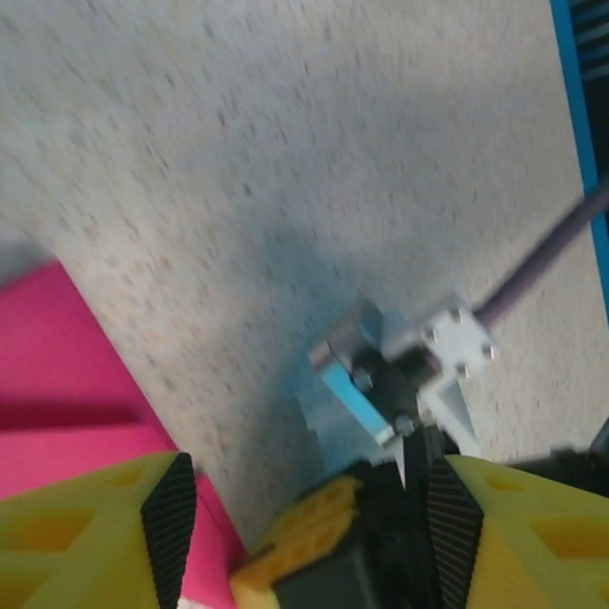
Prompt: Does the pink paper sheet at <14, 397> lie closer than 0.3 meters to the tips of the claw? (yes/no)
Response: Yes

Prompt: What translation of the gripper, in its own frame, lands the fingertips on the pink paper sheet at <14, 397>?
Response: 0.092 meters to the left / 0.031 meters down / 0.058 meters forward

